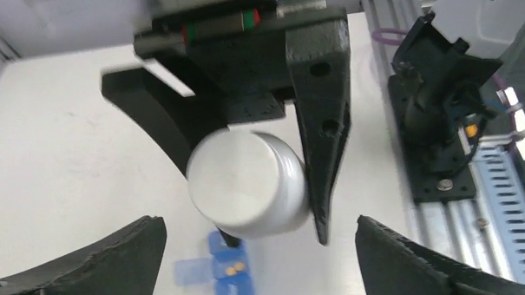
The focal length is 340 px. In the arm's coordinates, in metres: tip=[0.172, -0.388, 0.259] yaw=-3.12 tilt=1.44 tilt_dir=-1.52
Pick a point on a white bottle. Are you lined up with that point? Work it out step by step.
White bottle: pixel (245, 175)
Going straight down, the gripper lands at: (258, 225)
Offset right in the image ~ -0.001 m
Offset up in the image ~ 0.011 m
Image right, in the arm's axes = (cos(yaw), sin(yaw)) = (cos(-3.12), sin(-3.12)) = (-1.000, -0.022)
Image up, in the arm's axes = (-sin(yaw), cos(yaw)) = (0.022, -1.000)
Move = offset right * image right + offset up * image up = -0.001 * (-1.000, -0.022) + 0.011 * (0.022, -1.000) = (0.001, -0.011) m
New position = tip + move = (0.172, -0.388) + (0.001, -0.011) = (0.173, -0.399) m
Length of the move = sqrt(0.001**2 + (-0.011)**2) = 0.011 m
Lined up (within 0.02 m)? 0.011 < 0.02, so yes
